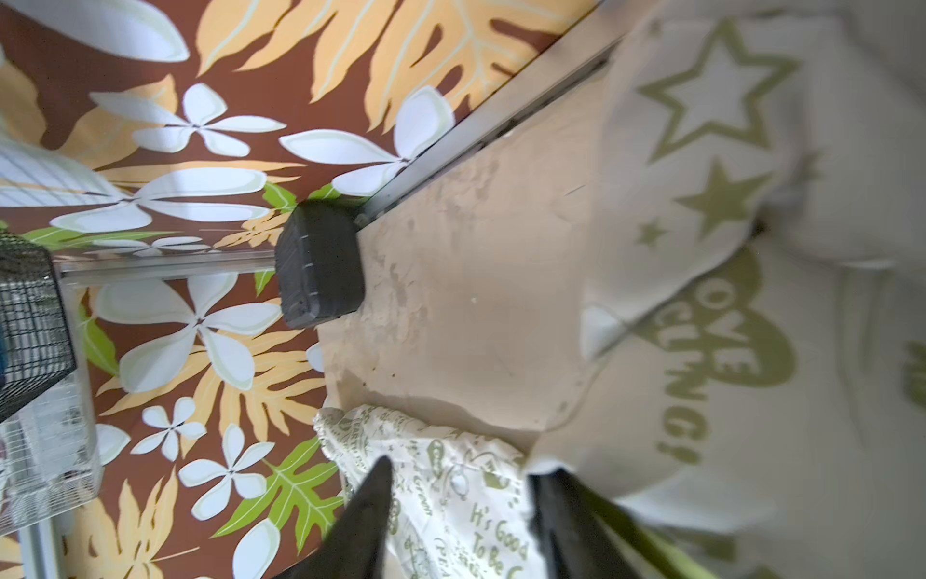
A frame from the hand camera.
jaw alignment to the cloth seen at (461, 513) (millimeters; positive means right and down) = [-1, 167]
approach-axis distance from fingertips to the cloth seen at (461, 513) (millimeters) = 88
